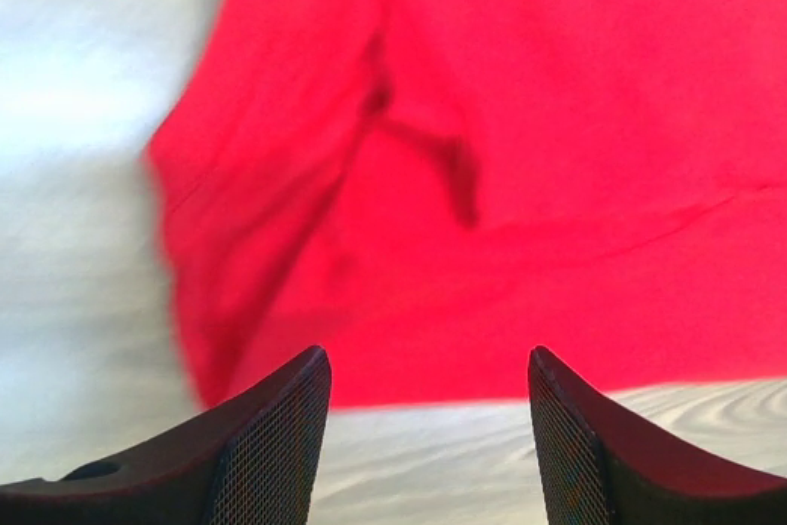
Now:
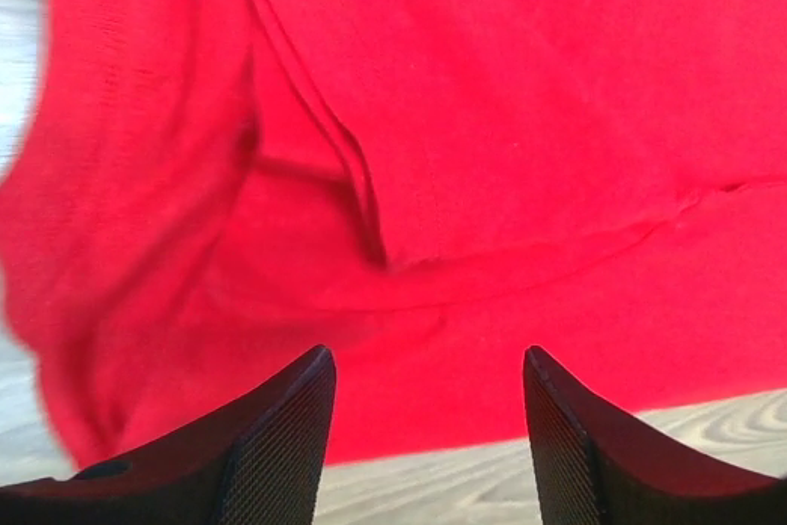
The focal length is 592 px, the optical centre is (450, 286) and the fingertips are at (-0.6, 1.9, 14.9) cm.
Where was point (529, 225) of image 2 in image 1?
[597, 200]
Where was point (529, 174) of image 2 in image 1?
[600, 155]
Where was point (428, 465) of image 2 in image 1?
[489, 417]
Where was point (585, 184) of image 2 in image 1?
[645, 169]
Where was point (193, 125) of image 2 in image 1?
[329, 85]
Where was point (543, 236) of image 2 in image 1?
[607, 210]
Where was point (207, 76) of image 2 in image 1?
[345, 43]
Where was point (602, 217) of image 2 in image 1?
[658, 199]
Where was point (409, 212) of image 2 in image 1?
[498, 180]
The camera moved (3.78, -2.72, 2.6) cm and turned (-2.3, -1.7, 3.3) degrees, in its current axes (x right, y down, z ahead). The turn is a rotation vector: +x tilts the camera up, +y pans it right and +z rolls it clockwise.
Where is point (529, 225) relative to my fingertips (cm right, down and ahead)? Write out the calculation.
Match in image 1: (597, 200)
Lens distortion: small
Corrected for the turn = (597, 200) rotated by (2.3, 1.7, -3.3) degrees = (611, 166)
Disparity in x = 611 − 529 = 82 px
Pixels from centre = 611 − 450 = 161 px
Depth = (focal length × move right − pixels from centre × move ahead) ÷ disparity = (592 × 3.78 − 161 × 2.6) ÷ 82 = (2237.76 − 418.6) ÷ 82 = 1819.16 ÷ 82 = 22.2 cm
Right of the camera = (x − centre x) × depth ÷ focal length = (529 − 450) × 22.2 ÷ 592 = 3.0 cm
Down from the camera = (y − centre y) × depth ÷ focal length = (225 − 286) × 22.2 ÷ 592 = -2.3 cm
From the fingertips = (right, down, depth) − fingertips = (3.0, -2.3, 22.2) − (-0.6, 1.9, 14.9) = (3.6, -4.2, 7.3) cm
If I closed now, would that point be between the fingertips? no
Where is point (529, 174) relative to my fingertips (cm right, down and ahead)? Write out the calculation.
Match in image 1: (600, 155)
Lens distortion: small
Corrected for the turn = (600, 155) rotated by (2.3, 1.7, -3.3) degrees = (612, 120)
Disparity in x = 612 − 529 = 83 px
Pixels from centre = 612 − 450 = 162 px
Depth = (focal length × move right − pixels from centre × move ahead) ÷ disparity = (592 × 3.78 − 162 × 2.6) ÷ 83 = (2237.76 − 421.2) ÷ 83 = 1816.56 ÷ 83 = 21.9 cm
Right of the camera = (x − centre x) × depth ÷ focal length = (529 − 450) × 21.9 ÷ 592 = 2.9 cm
Down from the camera = (y − centre y) × depth ÷ focal length = (174 − 286) × 21.9 ÷ 592 = -4.1 cm
From the fingertips = (right, down, depth) − fingertips = (2.9, -4.1, 21.9) − (-0.6, 1.9, 14.9) = (3.5, -6.0, 7.0) cm
If I closed now, would that point be between the fingertips? no
